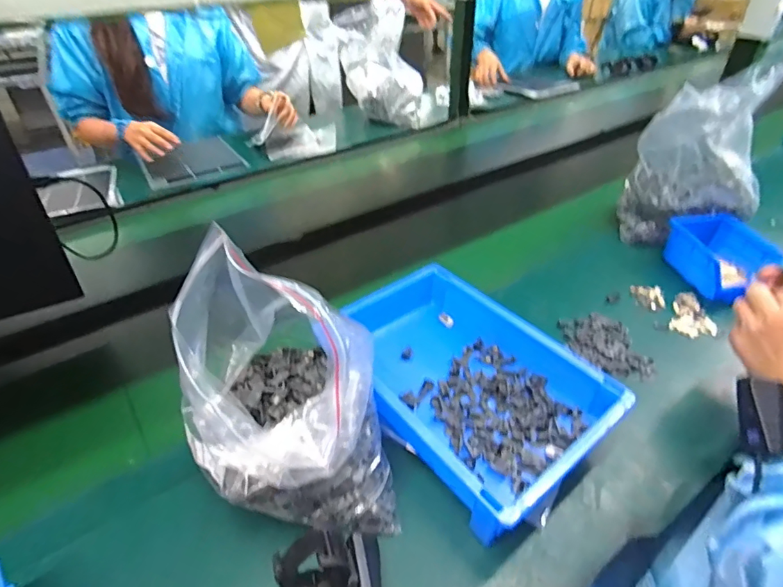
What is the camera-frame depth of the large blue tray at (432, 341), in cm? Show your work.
Edge pixels: (348, 305), (568, 476)
Actual size across the view ≈ 32.8 cm
Apparent size = √((568 - 348)² + (476 - 305)²) = 279 px
Focal length ≈ 470 px
Distance from the camera = focal length × actual size / apparent size = 470 × 32.8 / 279 = 55.3 cm
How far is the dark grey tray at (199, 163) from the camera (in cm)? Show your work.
Edge pixels: (143, 174), (238, 153)
Actual size across the view ≈ 24.2 cm
Apparent size = √((238 - 143)² + (174 - 153)²) = 97 px
Distance from the camera = focal length × actual size / apparent size = 470 × 24.2 / 97 = 117.3 cm
